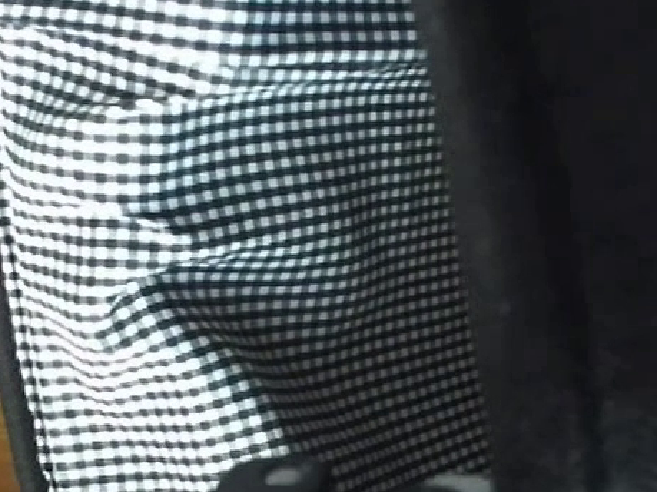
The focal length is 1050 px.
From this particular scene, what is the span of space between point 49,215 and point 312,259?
41mm

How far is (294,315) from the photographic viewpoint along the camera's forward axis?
17.0 cm

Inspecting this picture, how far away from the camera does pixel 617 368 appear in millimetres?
129

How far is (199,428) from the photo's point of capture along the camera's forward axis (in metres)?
0.168

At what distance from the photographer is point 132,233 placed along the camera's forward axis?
168 mm

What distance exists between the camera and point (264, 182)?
0.552 ft

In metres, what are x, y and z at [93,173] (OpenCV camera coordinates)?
(-0.035, -0.011, 0.167)

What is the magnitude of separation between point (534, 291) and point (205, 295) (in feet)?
0.203

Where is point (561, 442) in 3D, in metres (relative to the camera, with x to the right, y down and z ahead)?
(0.028, 0.024, 0.124)

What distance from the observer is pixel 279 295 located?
17.0cm

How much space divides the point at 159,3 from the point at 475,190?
0.207 feet

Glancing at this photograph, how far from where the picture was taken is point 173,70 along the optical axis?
0.536 feet

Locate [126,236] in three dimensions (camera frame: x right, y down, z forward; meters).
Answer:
(-0.031, -0.001, 0.168)

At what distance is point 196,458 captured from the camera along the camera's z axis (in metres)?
0.169

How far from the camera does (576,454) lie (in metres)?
0.124
